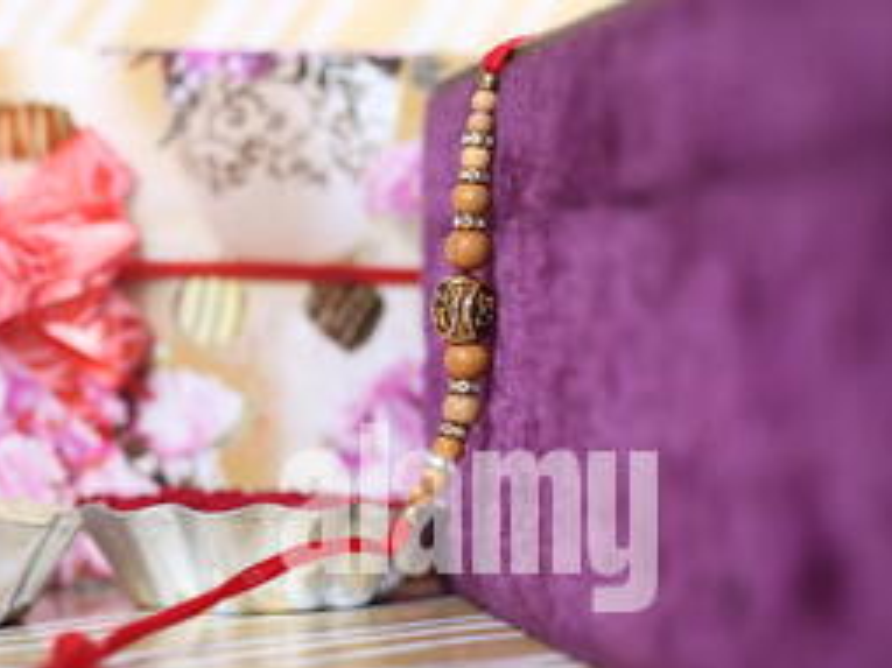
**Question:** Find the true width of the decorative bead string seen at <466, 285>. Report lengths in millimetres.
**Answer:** About 11 mm.

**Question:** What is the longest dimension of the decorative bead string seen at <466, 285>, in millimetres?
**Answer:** I'd guess 89 mm.

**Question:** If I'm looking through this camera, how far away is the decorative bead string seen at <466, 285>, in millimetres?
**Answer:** 527 mm.

